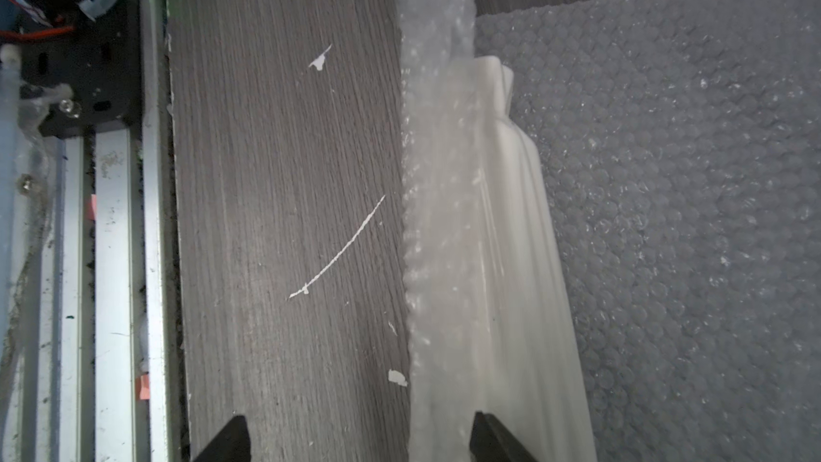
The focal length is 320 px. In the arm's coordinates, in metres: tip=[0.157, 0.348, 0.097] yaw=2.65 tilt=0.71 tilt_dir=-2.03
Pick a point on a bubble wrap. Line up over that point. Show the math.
Bubble wrap: pixel (679, 107)
Spot straight below the gripper: (376, 385)
Gap right in the image ≈ 0.180 m
Gap up in the image ≈ 0.146 m
Image right, in the arm's axes = (cos(yaw), sin(yaw)) = (cos(2.65), sin(2.65)) = (-0.882, 0.472)
Image up, in the arm's axes = (-sin(yaw), cos(yaw)) = (-0.472, -0.882)
Move = gap right × image right + gap up × image up = 0.180 × (-0.882, 0.472) + 0.146 × (-0.472, -0.882) = (-0.228, -0.044) m
Target = tip + move = (0.157, 0.348) + (-0.228, -0.044) = (-0.071, 0.304) m
Distance to move = √((-0.228)² + (-0.044)²) = 0.232 m
Lined up already (within 0.02 m)? 0.232 ≥ 0.02, so no
